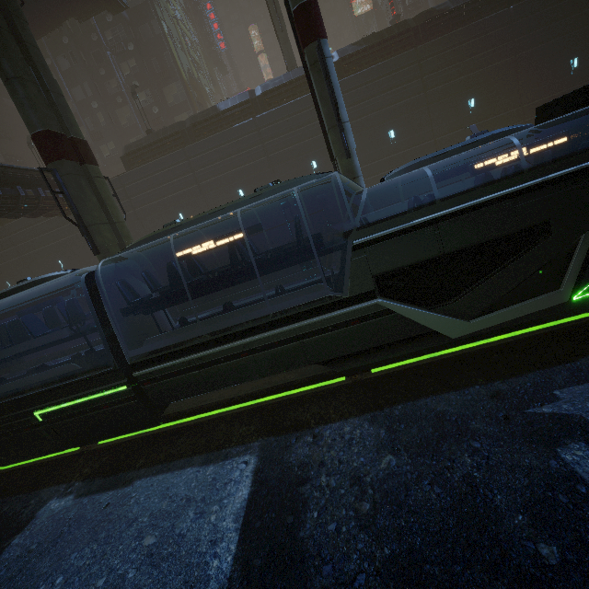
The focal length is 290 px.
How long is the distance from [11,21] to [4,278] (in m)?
24.8

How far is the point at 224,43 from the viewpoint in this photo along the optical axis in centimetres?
4797

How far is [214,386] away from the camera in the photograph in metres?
8.07

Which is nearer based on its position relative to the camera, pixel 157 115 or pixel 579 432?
pixel 579 432

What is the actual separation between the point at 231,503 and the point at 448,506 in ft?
14.5

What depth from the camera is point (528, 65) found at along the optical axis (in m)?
20.0

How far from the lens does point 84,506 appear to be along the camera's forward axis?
8.05 m

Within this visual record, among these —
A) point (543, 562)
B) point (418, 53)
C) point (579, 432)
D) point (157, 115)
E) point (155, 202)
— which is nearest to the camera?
point (543, 562)

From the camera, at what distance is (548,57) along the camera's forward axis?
19.8 m

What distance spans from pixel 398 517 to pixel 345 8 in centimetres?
9129

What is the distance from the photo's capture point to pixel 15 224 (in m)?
25.7

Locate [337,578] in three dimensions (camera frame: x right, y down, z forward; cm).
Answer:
(66, 440, 457)

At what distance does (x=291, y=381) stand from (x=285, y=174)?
18.5m

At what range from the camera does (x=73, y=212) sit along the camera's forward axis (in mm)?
11438

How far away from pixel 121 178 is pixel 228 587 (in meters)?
27.0

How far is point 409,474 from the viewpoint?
18.9 ft

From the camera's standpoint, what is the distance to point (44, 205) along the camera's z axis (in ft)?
63.4

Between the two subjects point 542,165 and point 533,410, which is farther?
point 542,165

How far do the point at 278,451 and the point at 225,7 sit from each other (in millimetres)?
93706

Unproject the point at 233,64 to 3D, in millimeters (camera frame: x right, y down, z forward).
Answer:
(-11839, -44418, 56969)

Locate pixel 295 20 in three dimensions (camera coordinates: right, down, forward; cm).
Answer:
(4, -880, 947)

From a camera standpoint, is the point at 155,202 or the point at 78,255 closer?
the point at 155,202

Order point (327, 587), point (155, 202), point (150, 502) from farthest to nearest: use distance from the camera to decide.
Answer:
point (155, 202) → point (150, 502) → point (327, 587)
